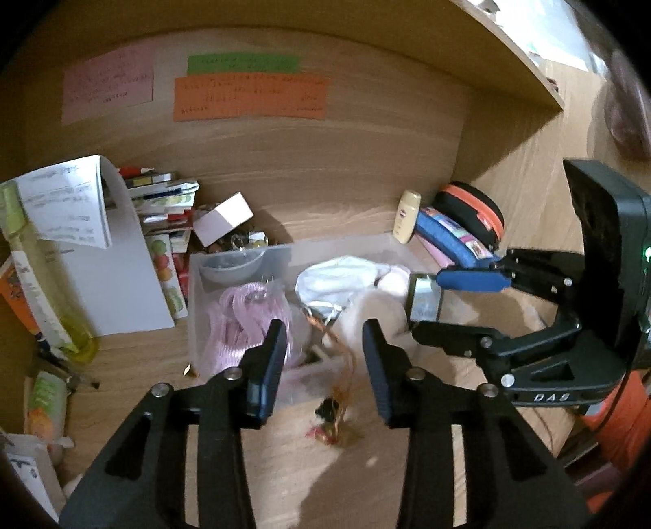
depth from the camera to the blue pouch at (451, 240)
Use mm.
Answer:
about 383mm
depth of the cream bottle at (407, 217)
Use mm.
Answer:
about 430mm
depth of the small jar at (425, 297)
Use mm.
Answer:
about 233mm
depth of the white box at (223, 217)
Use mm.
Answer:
about 270mm
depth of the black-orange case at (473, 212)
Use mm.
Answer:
about 380mm
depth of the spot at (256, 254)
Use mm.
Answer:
about 271mm
